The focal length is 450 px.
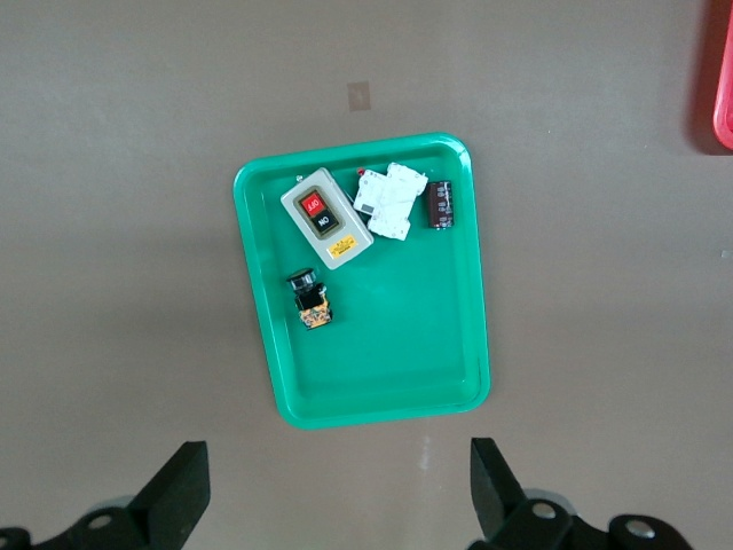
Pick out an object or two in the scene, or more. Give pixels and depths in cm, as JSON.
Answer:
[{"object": "green tray", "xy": [379, 368], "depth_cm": 56.2}, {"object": "grey switch box", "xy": [325, 217], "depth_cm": 47.8}]

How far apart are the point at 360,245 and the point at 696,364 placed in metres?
0.450

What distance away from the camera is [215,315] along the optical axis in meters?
0.554

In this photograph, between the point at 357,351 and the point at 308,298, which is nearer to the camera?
the point at 308,298

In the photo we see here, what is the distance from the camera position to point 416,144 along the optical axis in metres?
0.485

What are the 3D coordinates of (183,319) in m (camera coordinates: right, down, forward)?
(-0.234, 0.049, 0.556)

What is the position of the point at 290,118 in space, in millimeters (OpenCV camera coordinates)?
(-90, -182, 498)

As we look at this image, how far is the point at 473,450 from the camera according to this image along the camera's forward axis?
5.60 inches

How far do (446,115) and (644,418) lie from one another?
1.508ft

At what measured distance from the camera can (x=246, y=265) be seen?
538 mm

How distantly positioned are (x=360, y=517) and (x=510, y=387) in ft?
0.912

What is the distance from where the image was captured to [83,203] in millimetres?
526

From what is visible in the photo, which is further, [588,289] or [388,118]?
[588,289]

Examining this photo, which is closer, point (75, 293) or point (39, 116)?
point (39, 116)

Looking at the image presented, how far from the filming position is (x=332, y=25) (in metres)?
0.475

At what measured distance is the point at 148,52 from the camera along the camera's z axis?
1.595 feet

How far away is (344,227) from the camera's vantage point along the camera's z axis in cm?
47.8

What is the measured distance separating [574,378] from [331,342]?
0.311 m
